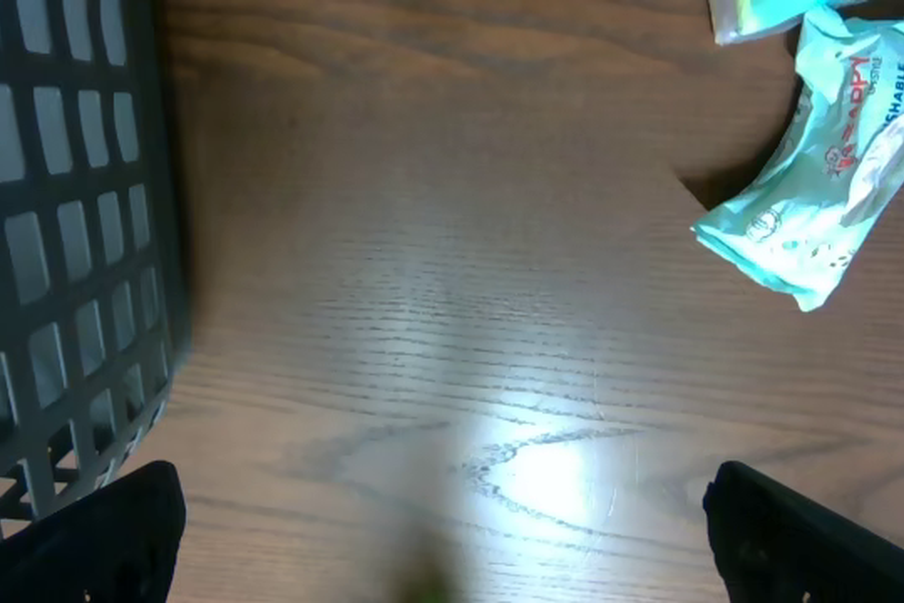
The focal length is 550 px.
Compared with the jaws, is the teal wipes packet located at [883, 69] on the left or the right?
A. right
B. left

A

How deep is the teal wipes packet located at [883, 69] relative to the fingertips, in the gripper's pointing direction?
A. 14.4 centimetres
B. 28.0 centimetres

A

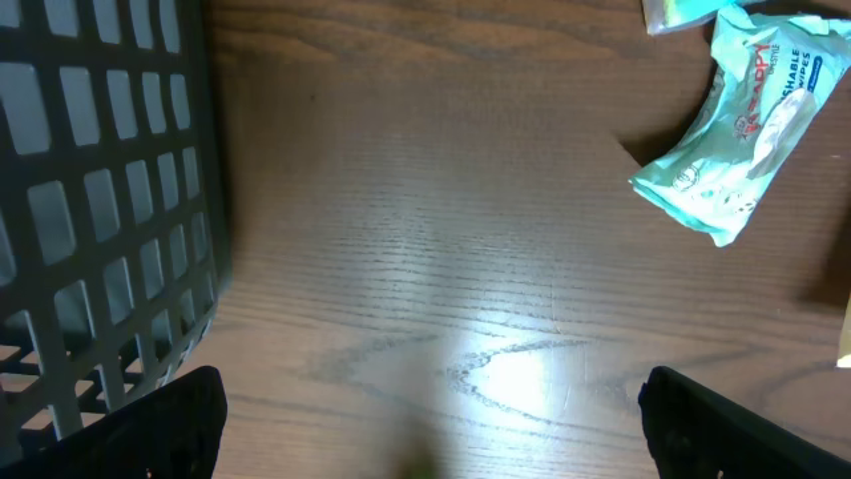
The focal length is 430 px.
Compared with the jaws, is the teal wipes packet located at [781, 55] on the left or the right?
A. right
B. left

A

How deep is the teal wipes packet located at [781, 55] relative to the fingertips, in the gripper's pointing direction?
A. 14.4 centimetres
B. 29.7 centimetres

A

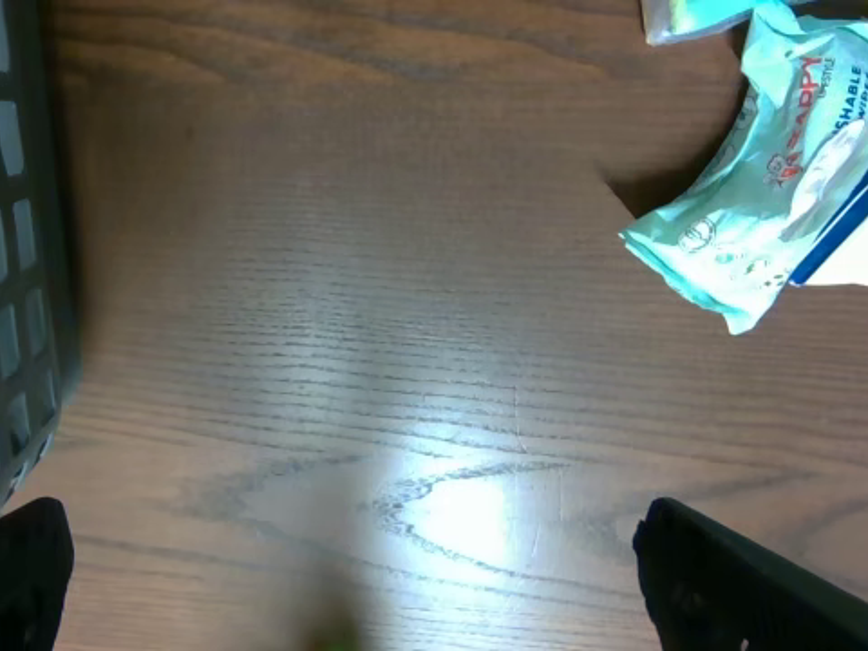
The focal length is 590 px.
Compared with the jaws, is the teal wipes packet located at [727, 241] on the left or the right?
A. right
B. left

A

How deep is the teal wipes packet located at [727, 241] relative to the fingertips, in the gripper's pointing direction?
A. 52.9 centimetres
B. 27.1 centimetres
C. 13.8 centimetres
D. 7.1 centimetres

C

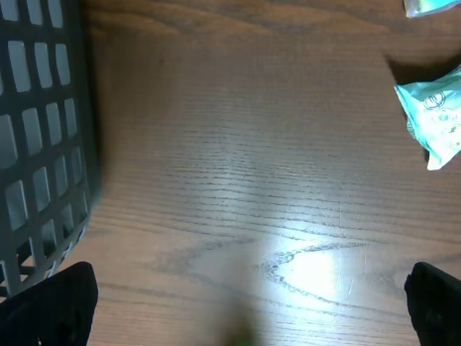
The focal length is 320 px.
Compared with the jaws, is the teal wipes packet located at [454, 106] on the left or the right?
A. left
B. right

B

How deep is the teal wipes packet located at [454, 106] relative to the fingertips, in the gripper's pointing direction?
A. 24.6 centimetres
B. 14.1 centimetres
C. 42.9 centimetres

B

